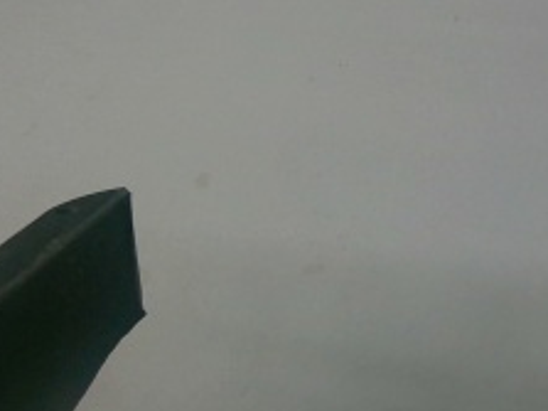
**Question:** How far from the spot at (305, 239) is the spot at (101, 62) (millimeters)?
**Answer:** 152 mm.

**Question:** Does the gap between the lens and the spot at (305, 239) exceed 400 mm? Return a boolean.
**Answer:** False

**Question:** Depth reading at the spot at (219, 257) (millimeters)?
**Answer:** 178 mm.

